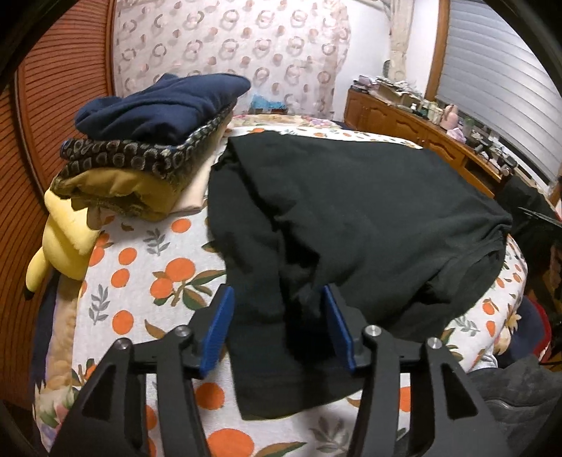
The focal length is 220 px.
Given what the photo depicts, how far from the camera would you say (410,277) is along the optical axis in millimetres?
142

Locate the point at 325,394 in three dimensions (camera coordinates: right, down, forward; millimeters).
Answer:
(28, 98, 103)

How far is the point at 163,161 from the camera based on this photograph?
0.157 metres

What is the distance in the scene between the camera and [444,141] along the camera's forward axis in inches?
40.58

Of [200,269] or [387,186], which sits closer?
[200,269]

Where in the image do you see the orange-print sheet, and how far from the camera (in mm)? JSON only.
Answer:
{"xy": [148, 267], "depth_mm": 158}

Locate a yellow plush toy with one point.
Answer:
(66, 239)

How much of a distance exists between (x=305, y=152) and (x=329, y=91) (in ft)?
6.962

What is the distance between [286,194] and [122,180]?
0.157 meters

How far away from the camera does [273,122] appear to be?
1229 mm

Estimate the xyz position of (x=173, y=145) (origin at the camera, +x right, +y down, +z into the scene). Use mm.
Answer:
(-94, -79, 165)

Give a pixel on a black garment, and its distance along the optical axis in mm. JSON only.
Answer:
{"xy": [351, 218], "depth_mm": 186}

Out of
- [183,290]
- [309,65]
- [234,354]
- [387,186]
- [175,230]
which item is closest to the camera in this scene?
[234,354]

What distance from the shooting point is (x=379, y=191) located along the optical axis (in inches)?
9.30

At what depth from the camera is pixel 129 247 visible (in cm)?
16.9

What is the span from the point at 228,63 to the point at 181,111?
1.959 m

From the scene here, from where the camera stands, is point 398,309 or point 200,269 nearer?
point 398,309

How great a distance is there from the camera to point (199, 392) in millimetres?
99

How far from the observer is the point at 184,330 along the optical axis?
0.238 feet

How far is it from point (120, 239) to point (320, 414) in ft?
0.734
